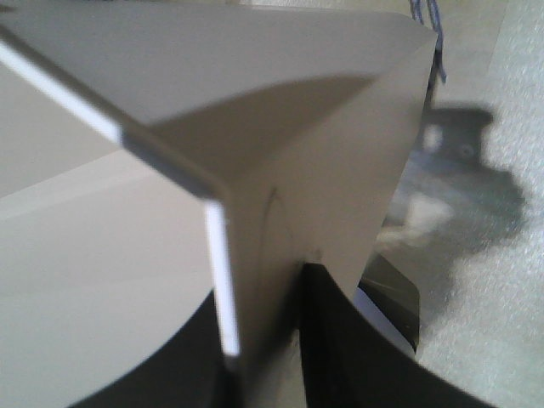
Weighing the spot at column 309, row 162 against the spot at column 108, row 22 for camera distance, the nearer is the spot at column 309, row 162.
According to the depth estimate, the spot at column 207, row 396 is 6.0 cm from the camera.
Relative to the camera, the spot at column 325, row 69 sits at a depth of 14.4 cm.
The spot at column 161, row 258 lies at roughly 30.5 cm from the camera.
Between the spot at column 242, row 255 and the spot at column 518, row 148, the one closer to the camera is the spot at column 242, row 255.
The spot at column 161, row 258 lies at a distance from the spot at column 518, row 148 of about 52.4 cm.
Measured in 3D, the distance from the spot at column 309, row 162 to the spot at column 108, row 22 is 9.5 cm.
